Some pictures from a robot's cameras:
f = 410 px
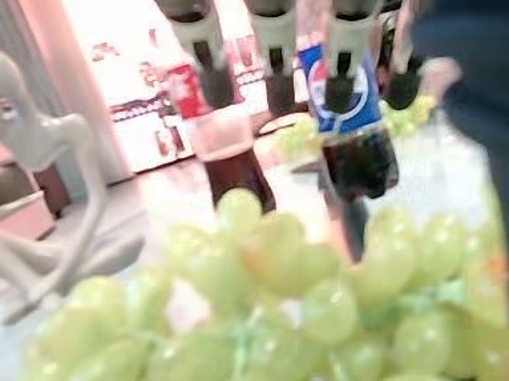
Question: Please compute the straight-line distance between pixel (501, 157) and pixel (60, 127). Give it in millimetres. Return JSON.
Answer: {"answer_mm": 380}

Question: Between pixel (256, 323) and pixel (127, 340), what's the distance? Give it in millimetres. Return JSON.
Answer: {"answer_mm": 43}

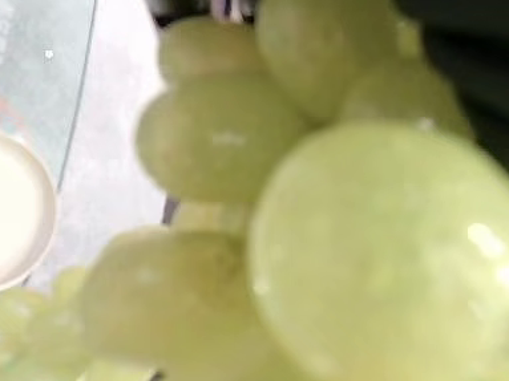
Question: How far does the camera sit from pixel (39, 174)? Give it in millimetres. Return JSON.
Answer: {"answer_mm": 604}

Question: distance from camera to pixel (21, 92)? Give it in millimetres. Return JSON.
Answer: {"answer_mm": 623}

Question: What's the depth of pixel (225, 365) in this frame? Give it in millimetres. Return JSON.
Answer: {"answer_mm": 64}

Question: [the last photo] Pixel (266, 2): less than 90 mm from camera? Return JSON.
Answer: {"answer": true}

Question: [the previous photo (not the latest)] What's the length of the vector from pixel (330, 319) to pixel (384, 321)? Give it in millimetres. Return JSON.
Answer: {"answer_mm": 21}

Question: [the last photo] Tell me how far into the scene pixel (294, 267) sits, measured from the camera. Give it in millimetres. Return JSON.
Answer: {"answer_mm": 57}

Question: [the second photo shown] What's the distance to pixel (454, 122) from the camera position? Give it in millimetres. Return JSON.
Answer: {"answer_mm": 58}

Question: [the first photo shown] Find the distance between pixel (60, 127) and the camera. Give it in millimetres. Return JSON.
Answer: {"answer_mm": 376}

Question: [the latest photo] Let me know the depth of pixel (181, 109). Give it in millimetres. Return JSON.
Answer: {"answer_mm": 69}

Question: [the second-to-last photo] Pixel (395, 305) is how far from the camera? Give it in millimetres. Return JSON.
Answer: {"answer_mm": 131}

